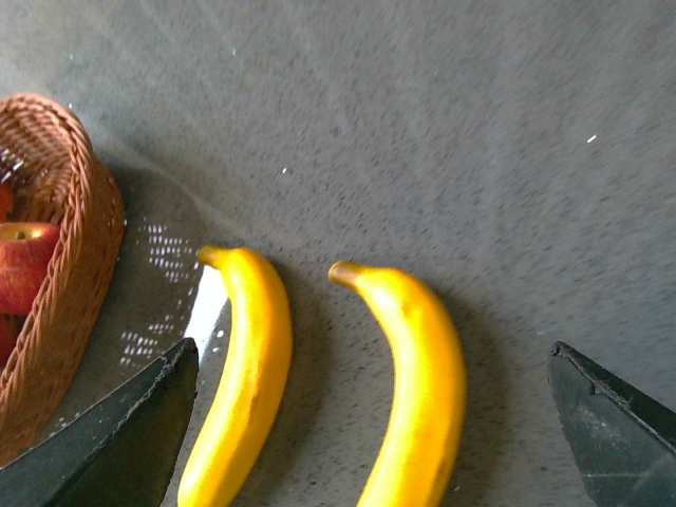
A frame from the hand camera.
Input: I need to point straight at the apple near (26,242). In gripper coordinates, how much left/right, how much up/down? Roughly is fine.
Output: 0.22 m left and 0.06 m down
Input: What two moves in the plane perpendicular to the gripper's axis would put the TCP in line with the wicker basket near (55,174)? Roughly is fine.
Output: 0.27 m left and 0.06 m down
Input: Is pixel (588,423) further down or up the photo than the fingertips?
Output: down
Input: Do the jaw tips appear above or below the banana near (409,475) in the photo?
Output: above
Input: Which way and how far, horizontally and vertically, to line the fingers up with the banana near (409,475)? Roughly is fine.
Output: 0.03 m right and 0.13 m down
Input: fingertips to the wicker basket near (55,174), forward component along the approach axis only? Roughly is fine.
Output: 0.30 m
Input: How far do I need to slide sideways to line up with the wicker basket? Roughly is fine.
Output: 0.27 m left
